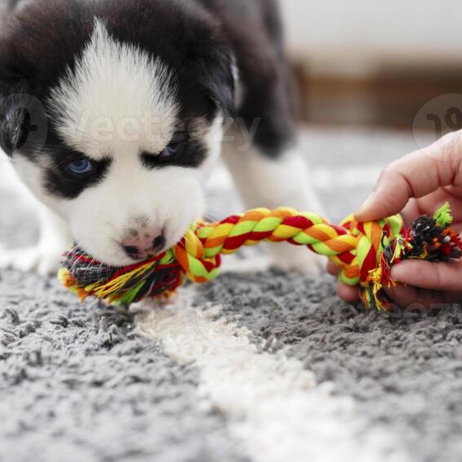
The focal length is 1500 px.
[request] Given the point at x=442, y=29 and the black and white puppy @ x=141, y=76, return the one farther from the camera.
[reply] point at x=442, y=29
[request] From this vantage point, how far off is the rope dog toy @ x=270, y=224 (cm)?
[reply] 78.1
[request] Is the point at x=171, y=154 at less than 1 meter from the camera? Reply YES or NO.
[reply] YES.
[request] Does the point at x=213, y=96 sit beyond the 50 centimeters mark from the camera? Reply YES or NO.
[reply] YES.
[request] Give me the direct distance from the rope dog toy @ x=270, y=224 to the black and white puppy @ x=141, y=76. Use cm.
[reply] 10.8
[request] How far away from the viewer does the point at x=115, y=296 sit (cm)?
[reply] 77.3
